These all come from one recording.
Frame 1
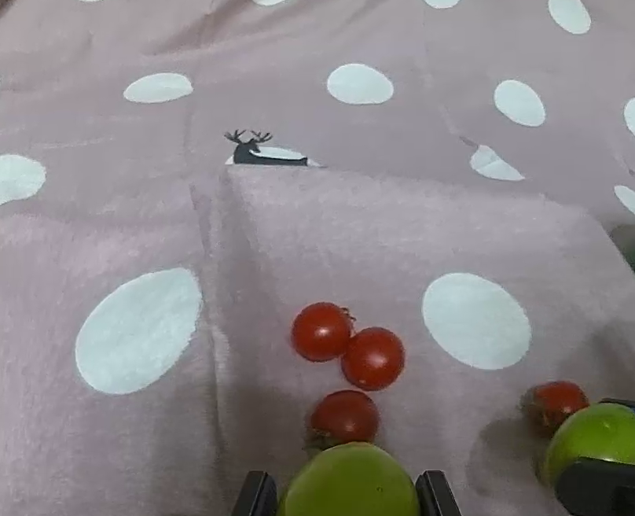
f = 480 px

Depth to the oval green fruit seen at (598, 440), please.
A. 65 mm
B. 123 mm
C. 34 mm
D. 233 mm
B
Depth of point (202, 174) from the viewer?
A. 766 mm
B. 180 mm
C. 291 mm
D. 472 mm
C
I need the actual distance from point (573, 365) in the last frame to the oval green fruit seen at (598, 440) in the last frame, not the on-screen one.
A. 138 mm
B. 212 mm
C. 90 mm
A
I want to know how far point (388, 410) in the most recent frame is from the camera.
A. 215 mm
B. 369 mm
A
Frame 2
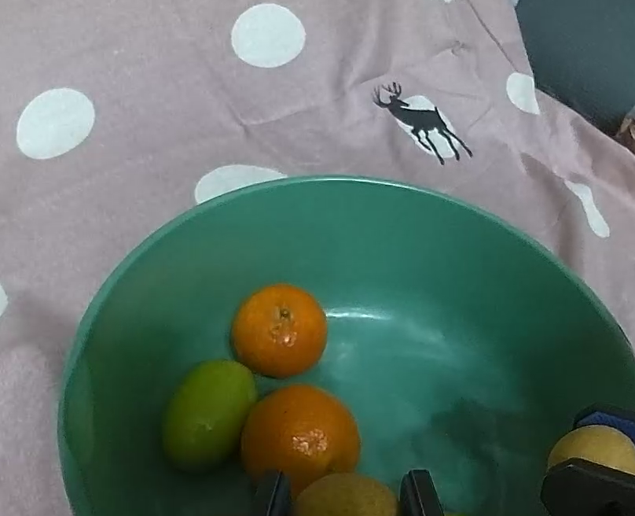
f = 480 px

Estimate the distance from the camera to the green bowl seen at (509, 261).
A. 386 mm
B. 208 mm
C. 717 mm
B
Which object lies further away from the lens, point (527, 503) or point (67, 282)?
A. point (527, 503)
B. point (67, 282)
B
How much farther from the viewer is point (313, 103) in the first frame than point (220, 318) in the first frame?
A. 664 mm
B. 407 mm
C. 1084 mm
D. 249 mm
D
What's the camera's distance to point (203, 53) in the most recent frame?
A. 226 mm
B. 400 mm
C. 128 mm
B
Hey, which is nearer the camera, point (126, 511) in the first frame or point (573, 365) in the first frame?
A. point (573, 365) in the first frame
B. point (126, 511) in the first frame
B
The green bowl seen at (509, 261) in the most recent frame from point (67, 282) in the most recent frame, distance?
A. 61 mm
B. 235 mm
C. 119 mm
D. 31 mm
B
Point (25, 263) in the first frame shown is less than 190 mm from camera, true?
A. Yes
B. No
B
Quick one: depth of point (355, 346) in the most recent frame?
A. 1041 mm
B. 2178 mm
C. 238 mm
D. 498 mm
C
